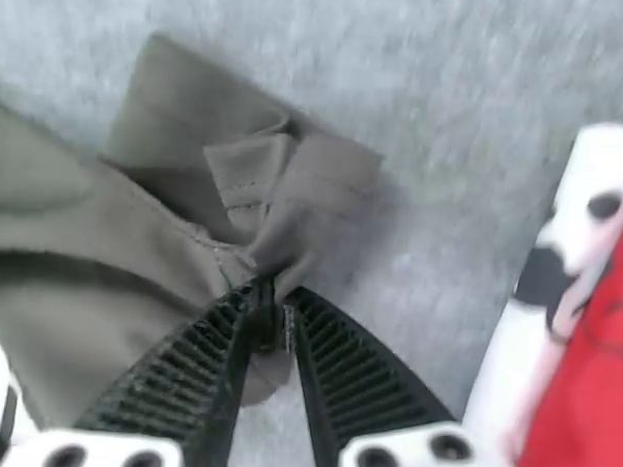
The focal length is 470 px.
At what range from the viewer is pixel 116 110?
144 millimetres

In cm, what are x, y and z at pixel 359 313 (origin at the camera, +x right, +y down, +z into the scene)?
(1.7, 2.9, 16.9)

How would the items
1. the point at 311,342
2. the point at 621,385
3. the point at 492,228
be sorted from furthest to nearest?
the point at 492,228 > the point at 621,385 > the point at 311,342

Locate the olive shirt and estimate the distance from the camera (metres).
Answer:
[133,216], 0.150 metres

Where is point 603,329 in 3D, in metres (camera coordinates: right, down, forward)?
(0.083, 0.027, 0.136)

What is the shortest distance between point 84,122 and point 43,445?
104mm

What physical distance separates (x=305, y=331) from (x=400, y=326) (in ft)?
0.22

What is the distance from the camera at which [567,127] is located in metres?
0.14

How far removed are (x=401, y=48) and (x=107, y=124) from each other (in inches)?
3.62

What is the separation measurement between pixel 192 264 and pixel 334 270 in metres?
0.05

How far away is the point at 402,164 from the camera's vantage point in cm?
15.0

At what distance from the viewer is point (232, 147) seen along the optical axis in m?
0.14

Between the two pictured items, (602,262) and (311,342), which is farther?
(602,262)

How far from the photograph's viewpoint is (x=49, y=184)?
147 millimetres

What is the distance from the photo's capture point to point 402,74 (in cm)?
14.1

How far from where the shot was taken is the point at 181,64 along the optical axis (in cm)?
13.7

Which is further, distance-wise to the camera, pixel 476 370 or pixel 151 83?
pixel 476 370

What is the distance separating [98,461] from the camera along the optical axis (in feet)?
0.23

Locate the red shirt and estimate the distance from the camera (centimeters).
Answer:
[590,403], 13.7 centimeters
